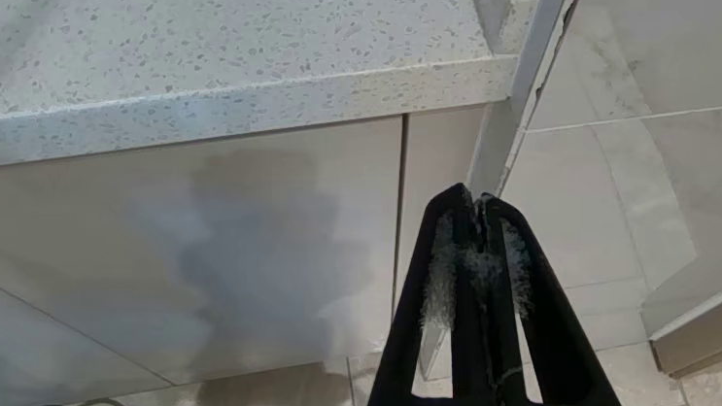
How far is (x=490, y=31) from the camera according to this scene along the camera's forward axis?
0.300 meters

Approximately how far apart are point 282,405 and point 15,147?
2.437 feet

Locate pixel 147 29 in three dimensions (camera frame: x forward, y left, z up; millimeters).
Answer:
(320, 105, 85)

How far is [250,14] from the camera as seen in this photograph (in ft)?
1.057

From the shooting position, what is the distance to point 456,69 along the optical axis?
1.009 feet

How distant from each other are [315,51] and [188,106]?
67 millimetres

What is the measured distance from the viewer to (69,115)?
0.300 metres

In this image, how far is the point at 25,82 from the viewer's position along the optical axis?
0.308m

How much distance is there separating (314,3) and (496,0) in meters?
0.093

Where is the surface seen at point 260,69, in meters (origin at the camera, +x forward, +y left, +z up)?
(0.306, 0.048, 0.064)

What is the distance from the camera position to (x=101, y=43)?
317 millimetres

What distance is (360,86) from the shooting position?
1.022ft

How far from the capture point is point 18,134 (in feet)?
0.999

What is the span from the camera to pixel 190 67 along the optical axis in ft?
1.009

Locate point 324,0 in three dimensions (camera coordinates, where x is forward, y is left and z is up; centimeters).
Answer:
(32.5, 1.8, 10.3)

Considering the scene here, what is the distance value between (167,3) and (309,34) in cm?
7.6
